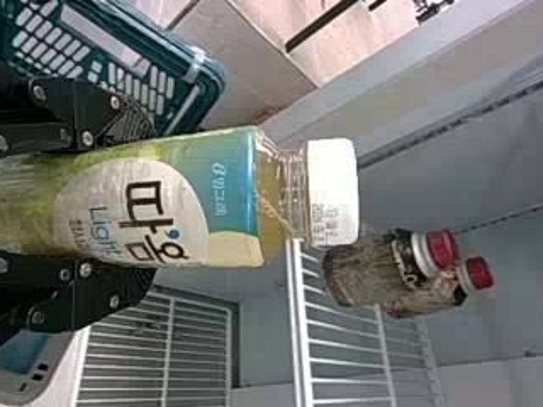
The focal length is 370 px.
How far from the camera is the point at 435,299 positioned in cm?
43.4

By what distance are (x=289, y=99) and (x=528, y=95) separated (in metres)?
1.04

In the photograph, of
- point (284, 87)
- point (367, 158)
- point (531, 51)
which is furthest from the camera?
point (284, 87)

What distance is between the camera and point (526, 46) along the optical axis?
283 millimetres

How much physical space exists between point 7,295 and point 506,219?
24.54 inches

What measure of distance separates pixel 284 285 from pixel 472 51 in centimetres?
63.0

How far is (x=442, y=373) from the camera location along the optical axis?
54.5 cm

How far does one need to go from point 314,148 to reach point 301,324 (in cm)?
24.3

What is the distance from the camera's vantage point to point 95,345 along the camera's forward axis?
647mm

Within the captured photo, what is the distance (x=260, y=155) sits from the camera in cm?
12.8

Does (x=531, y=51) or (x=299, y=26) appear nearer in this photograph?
(x=531, y=51)

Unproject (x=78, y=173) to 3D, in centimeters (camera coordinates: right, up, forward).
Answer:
(-7.1, 1.1, 13.6)

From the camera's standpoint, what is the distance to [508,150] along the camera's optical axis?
399mm

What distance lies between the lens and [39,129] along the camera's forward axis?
0.384ft

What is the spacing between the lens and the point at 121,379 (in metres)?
0.67

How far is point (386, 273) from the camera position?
0.34 m

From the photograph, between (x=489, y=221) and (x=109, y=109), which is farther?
(x=489, y=221)

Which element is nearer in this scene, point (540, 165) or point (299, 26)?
point (540, 165)

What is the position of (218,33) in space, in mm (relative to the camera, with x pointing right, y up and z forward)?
(-158, 506, 1087)

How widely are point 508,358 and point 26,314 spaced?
58.7 cm

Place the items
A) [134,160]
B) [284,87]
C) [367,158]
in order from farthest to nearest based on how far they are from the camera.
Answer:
[284,87] > [367,158] > [134,160]

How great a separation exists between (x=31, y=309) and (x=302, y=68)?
122.8 cm

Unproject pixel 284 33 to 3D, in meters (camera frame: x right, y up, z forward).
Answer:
(0.043, 0.569, 1.221)
